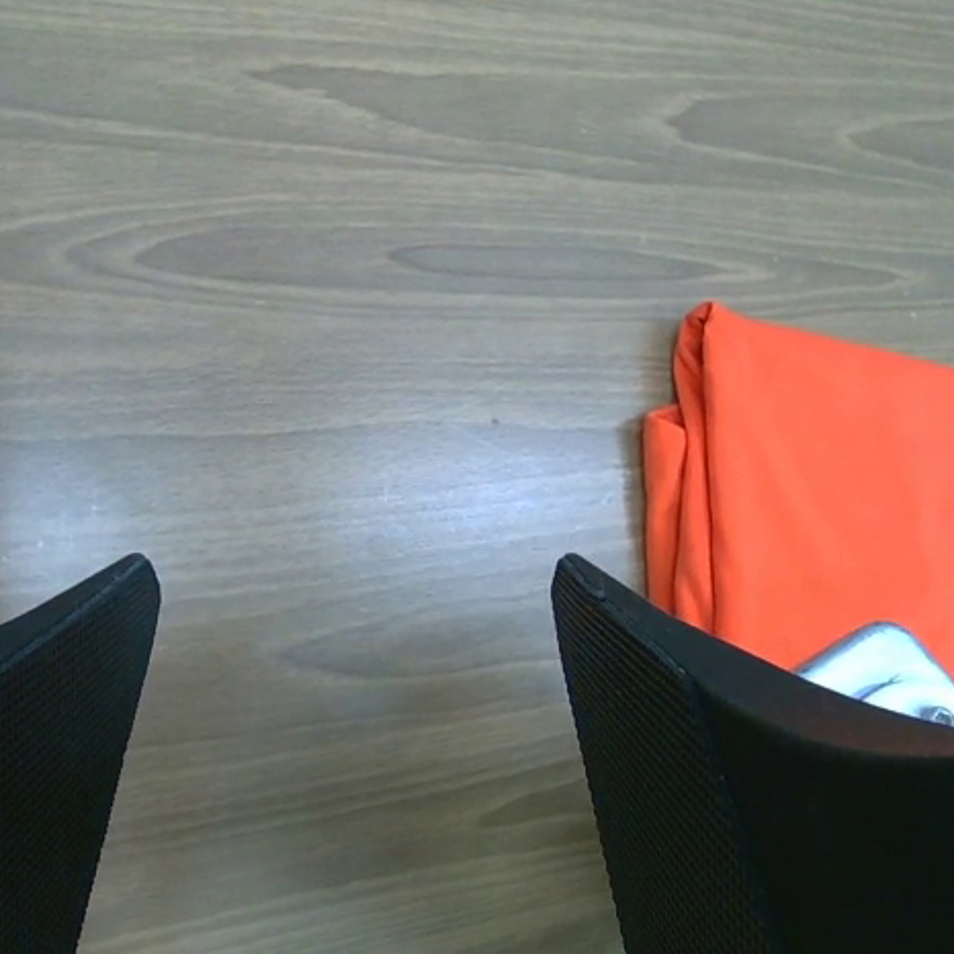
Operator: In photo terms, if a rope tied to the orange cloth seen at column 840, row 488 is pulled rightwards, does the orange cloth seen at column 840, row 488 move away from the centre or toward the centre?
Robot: Away from the centre
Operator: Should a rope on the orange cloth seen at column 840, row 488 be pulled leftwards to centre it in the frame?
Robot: Yes
